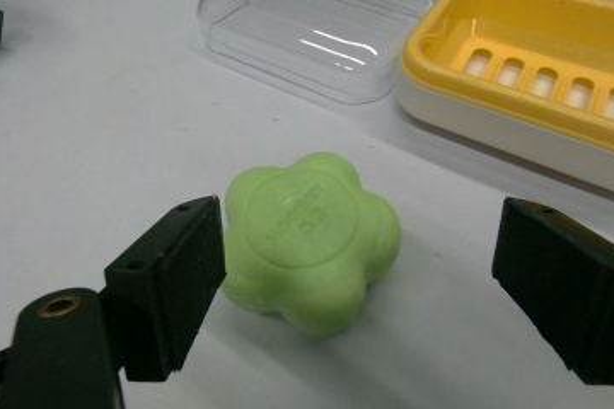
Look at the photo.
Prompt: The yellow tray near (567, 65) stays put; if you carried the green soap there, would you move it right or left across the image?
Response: Right.

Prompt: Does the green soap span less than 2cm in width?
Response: No.

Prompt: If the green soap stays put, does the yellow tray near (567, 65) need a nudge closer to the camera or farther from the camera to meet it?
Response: Closer.

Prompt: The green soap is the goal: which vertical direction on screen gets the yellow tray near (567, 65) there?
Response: Down.

